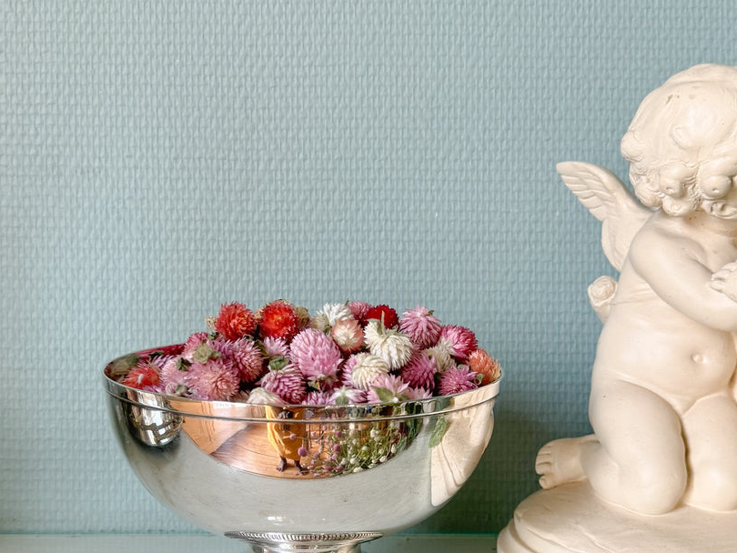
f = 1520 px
I need to know: is the spot at (467, 284) nearer the camera than the cherub statue near (671, 292) is?
Nope.
Quick one: depth of the spot at (107, 269) (inches)? Tell me briefly.
Roughly 29.9 inches.
Find the depth of the silver bowl. (Unit: inches) Answer in a sentence.
I'd estimate 23.6 inches.
does the spot at (510, 247) exceed 50 inches in distance from the camera
Nope.
Guess how far the spot at (731, 377) is from the lens. (Unit: inches) Tell me briefly.
Roughly 26.3 inches.
Please give distance of the silver bowl near (302, 509) from the cherub statue near (671, 292). (Unit: inches) Tell me briefly.
About 7.2 inches, straight-line.
What is the distance between the spot at (731, 377) and the spot at (107, 269), measured point to point (inches)? Tell me briefly.
roughly 12.2 inches
Find the real distance, not the image one, between the spot at (510, 247) and the spot at (467, 284). (Unit: inches) Answer in a sentence.
I'd say 1.1 inches.
